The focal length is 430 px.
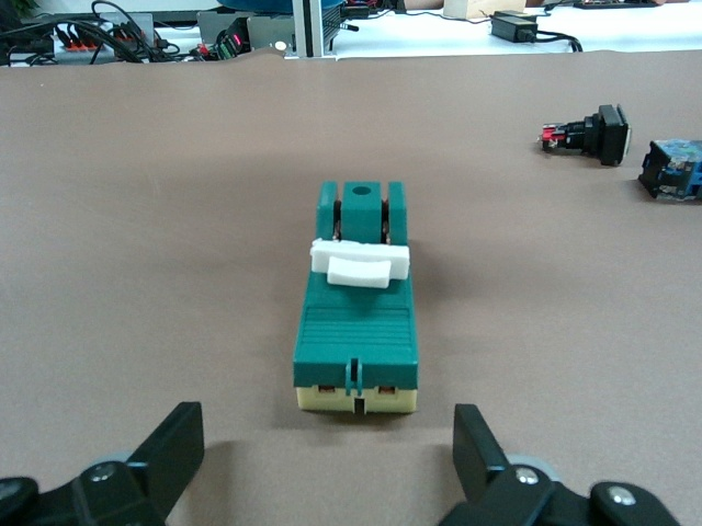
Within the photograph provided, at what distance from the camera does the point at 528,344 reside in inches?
7.42

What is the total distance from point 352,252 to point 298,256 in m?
0.085

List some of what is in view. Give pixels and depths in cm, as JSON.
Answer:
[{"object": "load switch", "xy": [357, 317], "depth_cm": 16.1}, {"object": "white toggle", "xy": [361, 264], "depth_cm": 16.5}]

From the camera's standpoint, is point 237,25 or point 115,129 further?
point 237,25

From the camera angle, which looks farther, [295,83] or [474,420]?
[295,83]

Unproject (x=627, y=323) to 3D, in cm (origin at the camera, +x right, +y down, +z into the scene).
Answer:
(12.8, 2.6, 19.8)

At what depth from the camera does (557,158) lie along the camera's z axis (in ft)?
1.147

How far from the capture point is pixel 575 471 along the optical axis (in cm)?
14.3

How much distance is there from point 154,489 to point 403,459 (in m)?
0.079

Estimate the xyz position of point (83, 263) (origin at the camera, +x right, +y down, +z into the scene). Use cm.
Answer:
(-15.6, -0.2, 24.4)

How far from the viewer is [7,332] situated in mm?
200

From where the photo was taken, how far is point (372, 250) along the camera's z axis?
16.9 cm

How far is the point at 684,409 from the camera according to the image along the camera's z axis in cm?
16.1

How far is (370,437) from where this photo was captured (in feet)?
0.506

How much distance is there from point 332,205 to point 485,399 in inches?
4.11

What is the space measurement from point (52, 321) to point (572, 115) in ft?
1.548

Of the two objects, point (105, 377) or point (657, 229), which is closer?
point (105, 377)

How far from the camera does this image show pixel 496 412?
16.1 cm
